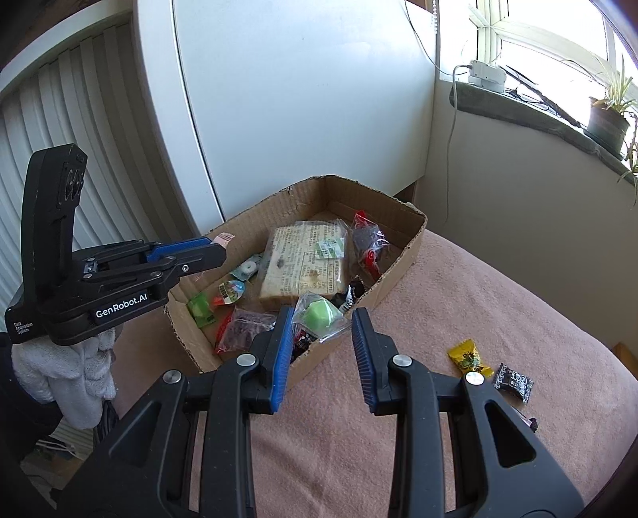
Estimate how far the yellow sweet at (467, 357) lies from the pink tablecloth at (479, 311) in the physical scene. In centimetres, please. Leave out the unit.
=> 6.3
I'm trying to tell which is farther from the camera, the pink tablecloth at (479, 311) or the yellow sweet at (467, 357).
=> pink tablecloth
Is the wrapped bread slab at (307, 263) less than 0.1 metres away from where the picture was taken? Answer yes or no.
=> no
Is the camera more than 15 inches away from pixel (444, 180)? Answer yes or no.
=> yes
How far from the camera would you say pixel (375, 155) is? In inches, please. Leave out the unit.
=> 19.2
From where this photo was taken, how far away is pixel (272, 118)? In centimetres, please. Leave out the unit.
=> 28.9
